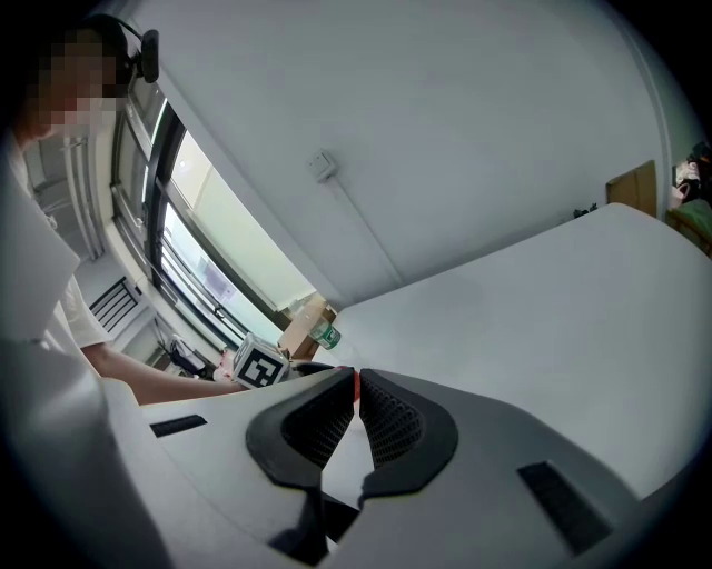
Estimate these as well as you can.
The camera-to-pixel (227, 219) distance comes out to 95.9 cm.
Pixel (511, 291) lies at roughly 27.6 cm from the camera.
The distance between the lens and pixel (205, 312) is 185.2 cm.
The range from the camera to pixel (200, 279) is 142.9 cm.
